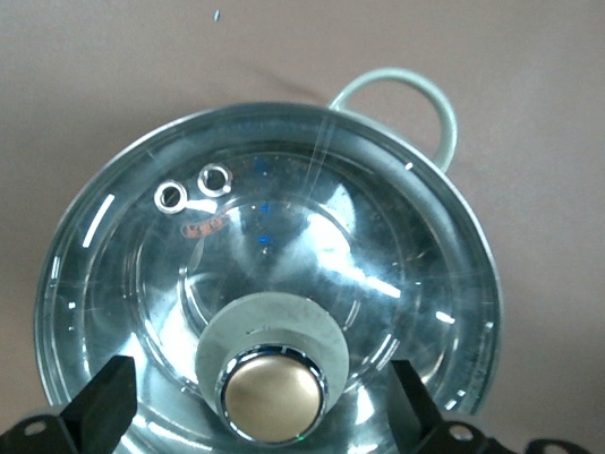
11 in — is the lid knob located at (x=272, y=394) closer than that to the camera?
yes

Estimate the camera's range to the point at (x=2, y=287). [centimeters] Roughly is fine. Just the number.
35

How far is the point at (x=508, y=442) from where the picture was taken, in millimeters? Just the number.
411

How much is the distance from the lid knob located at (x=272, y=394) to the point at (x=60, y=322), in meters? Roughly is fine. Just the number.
0.13

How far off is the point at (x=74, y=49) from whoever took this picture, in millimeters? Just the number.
316

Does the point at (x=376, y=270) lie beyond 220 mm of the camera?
yes

